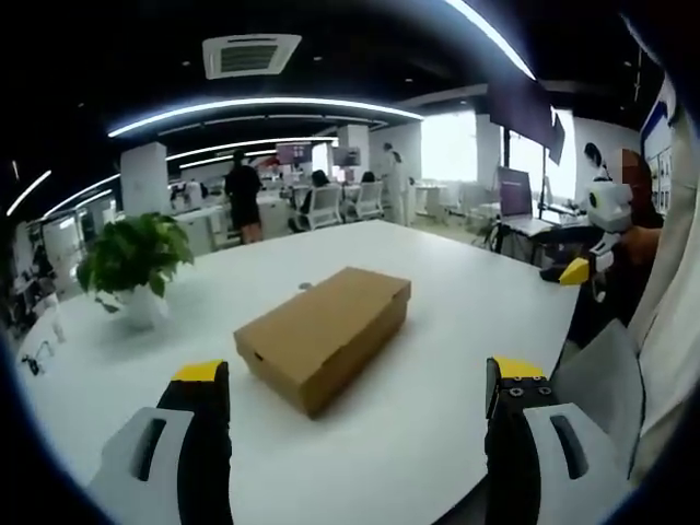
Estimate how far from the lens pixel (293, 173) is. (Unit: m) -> 3.413 metres.
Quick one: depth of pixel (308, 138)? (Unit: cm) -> It's roughly 602.1 centimetres from the lens.
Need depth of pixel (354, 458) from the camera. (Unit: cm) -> Estimated at 20.3 centimetres.
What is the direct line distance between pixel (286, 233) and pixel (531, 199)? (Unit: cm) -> roughly 300.6 centimetres
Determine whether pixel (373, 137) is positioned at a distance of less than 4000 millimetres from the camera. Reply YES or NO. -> NO
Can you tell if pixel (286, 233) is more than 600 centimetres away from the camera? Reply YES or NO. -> NO
